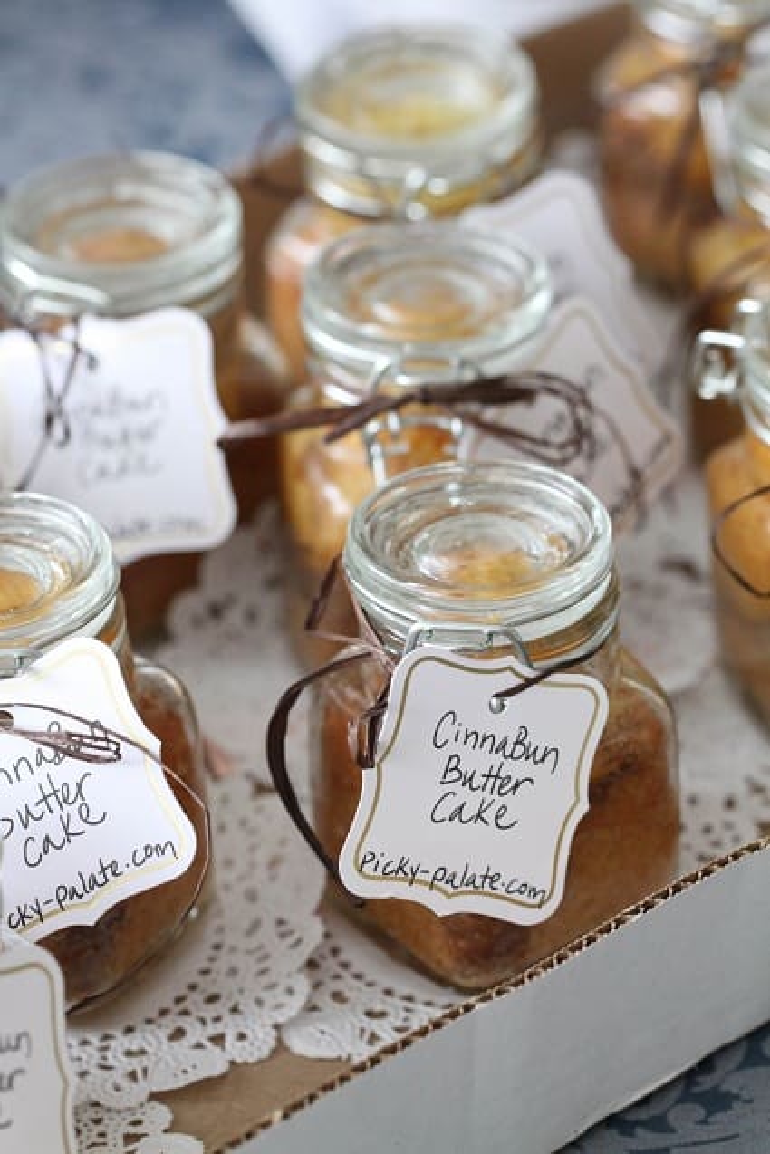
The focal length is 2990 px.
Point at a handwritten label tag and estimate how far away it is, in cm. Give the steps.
Location: (473, 787)
Opposite edges: (415, 899), (557, 674)
Apparent size = √((557 - 415)² + (899 - 674)²) = 266 px
Actual size ≈ 5.4 cm
Distance = focal length × actual size / apparent size = 2990 × 5.4 / 266 = 60.7 cm
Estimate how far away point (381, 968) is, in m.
0.645
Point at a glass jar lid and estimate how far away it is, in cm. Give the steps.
Location: (484, 553)
Opposite edges: (346, 546), (611, 560)
Apparent size = √((611 - 346)² + (560 - 546)²) = 265 px
Actual size ≈ 5.5 cm
Distance = focal length × actual size / apparent size = 2990 × 5.5 / 265 = 62.1 cm
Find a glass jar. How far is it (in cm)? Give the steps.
Location: (506, 607)
Opposite edges: (462, 466), (557, 948)
Apparent size = √((557 - 462)² + (948 - 466)²) = 491 px
Actual size ≈ 10.2 cm
Distance = focal length × actual size / apparent size = 2990 × 10.2 / 491 = 62.1 cm
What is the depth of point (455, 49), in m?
0.838
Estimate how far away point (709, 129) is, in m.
0.820
